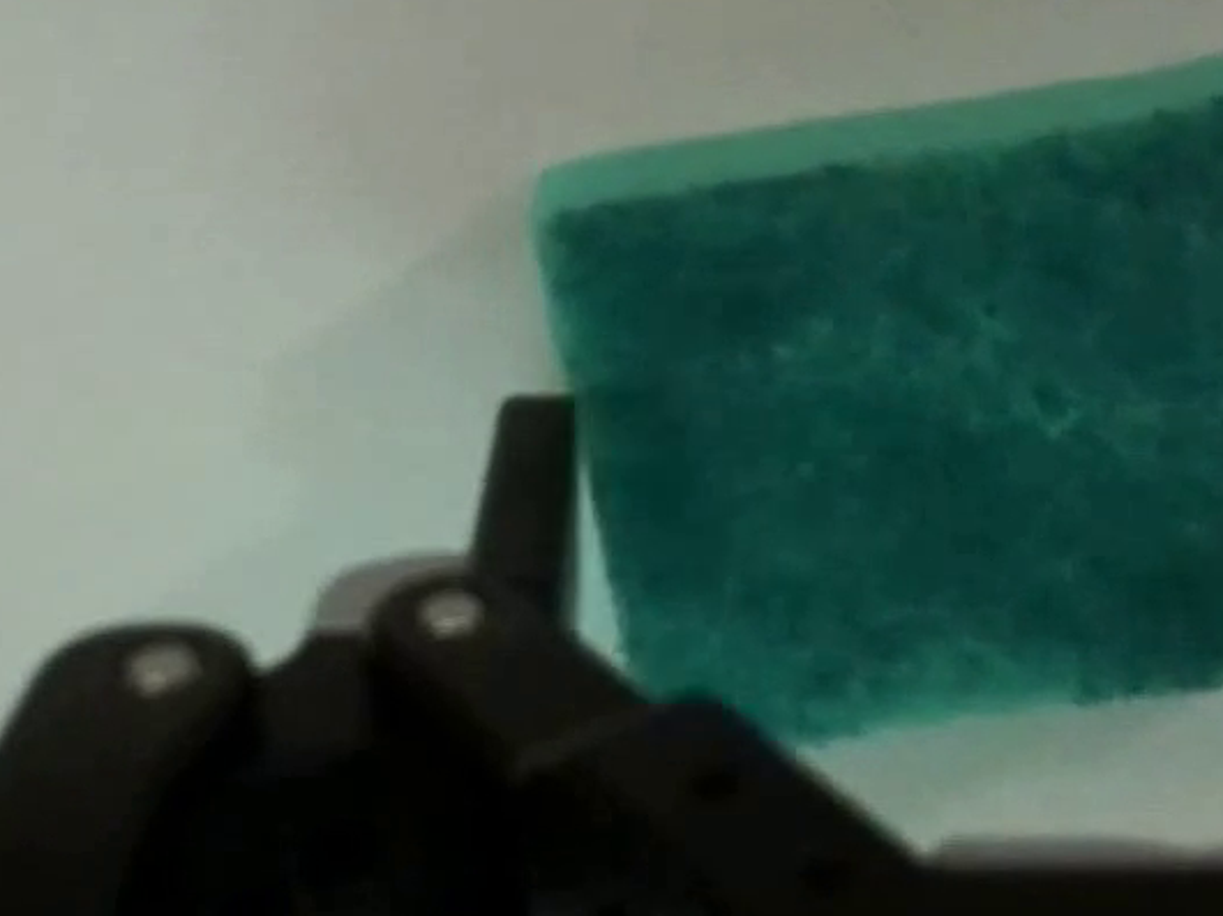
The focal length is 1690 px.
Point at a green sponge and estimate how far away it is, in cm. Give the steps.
Pixel: (1002, 344)
Endpoints: (965, 101), (1066, 700)
Apparent span = √((1066 - 965)² + (700 - 101)²) = 607 px
Physical span ≈ 6.0 cm
Depth = focal length · physical span / apparent span = 1690 · 6.0 / 607 = 16.7 cm
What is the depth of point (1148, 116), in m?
0.15
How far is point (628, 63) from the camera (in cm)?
17.1
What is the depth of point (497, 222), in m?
0.18
